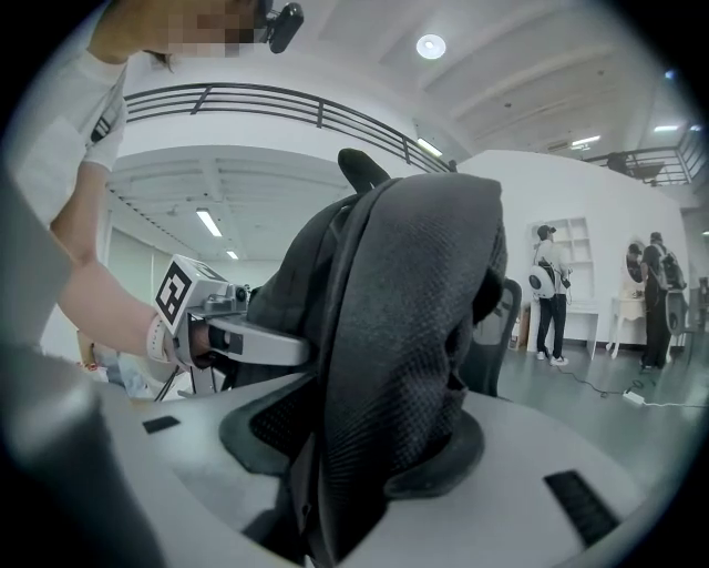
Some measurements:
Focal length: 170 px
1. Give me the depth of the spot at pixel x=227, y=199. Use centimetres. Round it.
208
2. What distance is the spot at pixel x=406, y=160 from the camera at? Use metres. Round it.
2.27
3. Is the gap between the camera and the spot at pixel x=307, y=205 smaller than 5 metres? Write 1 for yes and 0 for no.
1
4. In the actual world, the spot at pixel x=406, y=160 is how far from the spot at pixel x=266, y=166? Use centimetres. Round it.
210
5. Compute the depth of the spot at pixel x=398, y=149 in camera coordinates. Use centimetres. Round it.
225
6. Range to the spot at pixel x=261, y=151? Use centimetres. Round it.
121
